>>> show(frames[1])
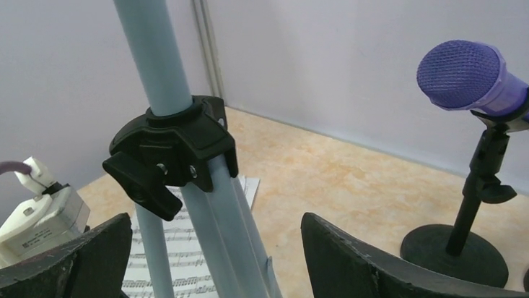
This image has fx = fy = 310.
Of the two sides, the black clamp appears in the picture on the left.
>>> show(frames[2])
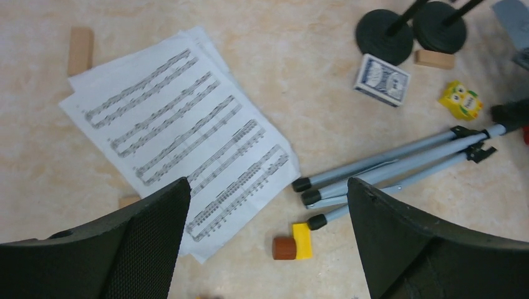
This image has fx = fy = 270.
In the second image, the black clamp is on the right.
